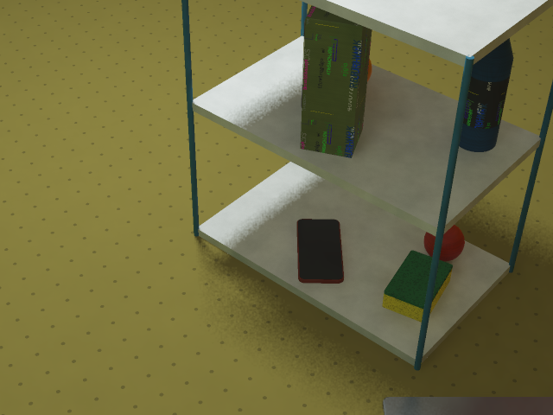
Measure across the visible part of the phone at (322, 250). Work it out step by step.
True span ≈ 7.1 cm
Opposite edges: (297, 251), (341, 250)
Apparent span = √((341 - 297)² + (251 - 250)²) = 44 px
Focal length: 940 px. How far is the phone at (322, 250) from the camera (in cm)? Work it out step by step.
Depth = focal length · true span / apparent span = 940 · 7.1 / 44 = 151.7 cm
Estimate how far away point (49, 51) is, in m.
2.023
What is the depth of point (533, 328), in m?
1.419
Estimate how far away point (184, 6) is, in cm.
129.7
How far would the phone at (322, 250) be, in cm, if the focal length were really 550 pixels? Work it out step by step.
Depth = focal length · true span / apparent span = 550 · 7.1 / 44 = 88.8 cm
